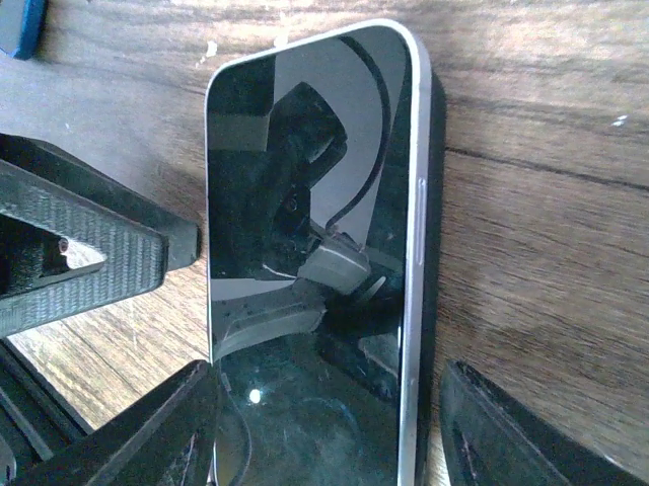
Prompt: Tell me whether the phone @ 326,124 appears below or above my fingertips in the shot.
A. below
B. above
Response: B

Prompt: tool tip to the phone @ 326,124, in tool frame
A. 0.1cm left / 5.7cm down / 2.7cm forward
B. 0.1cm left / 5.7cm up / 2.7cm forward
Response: B

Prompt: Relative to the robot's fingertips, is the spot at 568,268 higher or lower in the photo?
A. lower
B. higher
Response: B

